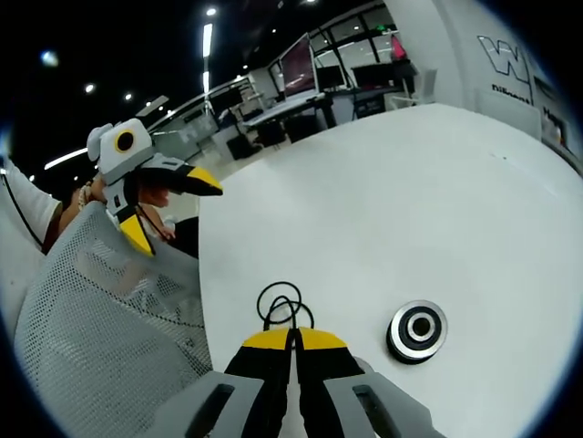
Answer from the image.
1. distance from camera to the spot at pixel x=401, y=139? Report lengths in m.
I'd estimate 0.347 m.
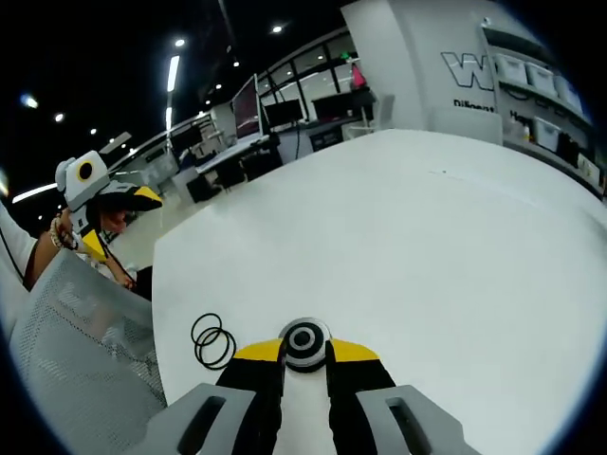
2. distance from camera to the spot at pixel x=148, y=151? Report lengths in m.
I'd estimate 3.560 m.
